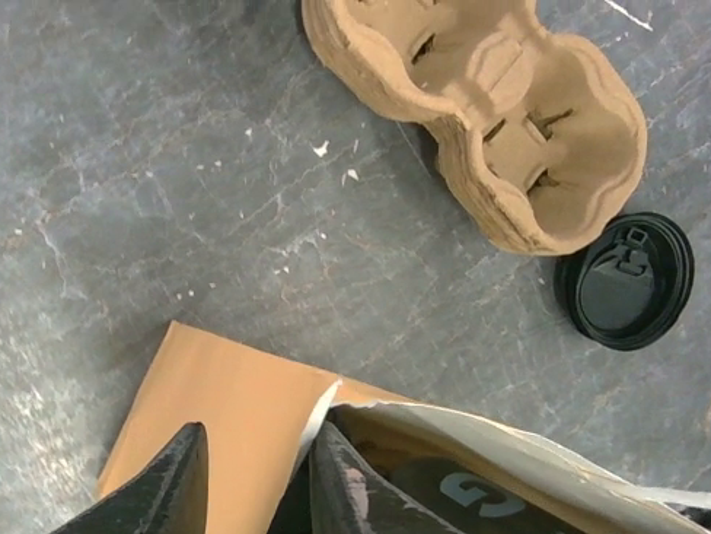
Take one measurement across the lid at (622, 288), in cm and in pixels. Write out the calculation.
Physical size ~ 9.7 cm
Edges: (574, 325), (686, 241)
Size in pixels = sqrt((686 - 574)**2 + (325 - 241)**2) = 140 px
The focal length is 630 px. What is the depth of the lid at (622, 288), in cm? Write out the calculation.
Distance from the camera = focal length * physical size / size in pixels = 630 * 9.7 / 140 = 43.6 cm
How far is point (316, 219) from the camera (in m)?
0.39
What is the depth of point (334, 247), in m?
0.40
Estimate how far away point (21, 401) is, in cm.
36.4
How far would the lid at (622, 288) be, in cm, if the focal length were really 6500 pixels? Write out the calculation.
Distance from the camera = focal length * physical size / size in pixels = 6500 * 9.7 / 140 = 450.4 cm
